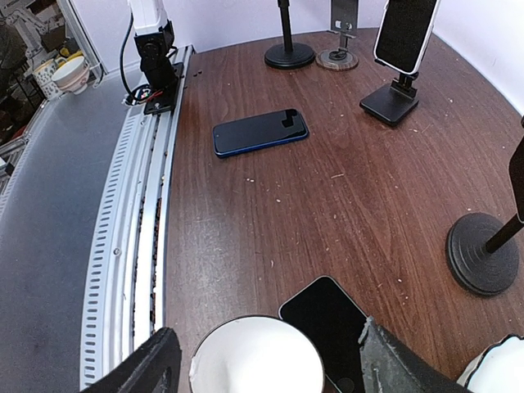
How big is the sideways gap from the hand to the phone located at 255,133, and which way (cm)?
1.9 cm to the left.
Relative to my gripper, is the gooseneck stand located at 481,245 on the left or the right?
Right.
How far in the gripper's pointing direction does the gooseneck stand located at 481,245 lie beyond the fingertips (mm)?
Roughly 156 mm.
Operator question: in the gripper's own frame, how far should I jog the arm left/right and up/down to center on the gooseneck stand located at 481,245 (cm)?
25.9 cm to the right / 7.5 cm down.
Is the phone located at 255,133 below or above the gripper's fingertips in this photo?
Above.
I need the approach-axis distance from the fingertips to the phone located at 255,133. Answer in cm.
Roughly 37.4 cm.
